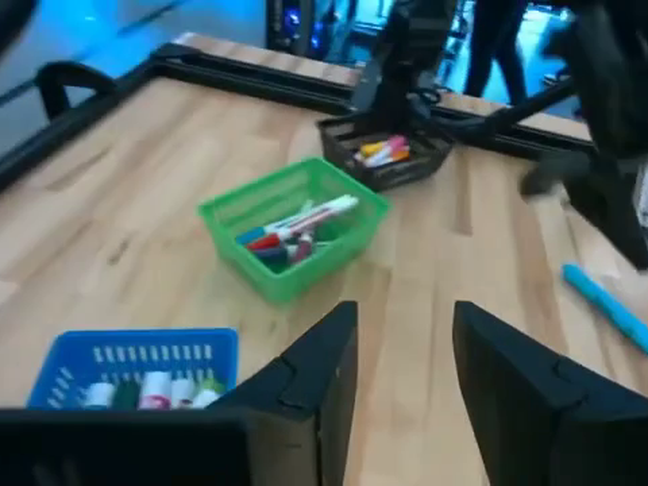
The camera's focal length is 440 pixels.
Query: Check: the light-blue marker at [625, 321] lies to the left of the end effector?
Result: no
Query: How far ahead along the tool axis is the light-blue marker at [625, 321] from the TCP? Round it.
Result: 0.29 meters
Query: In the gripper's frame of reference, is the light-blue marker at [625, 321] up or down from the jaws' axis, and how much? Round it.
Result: down: 0.16 meters
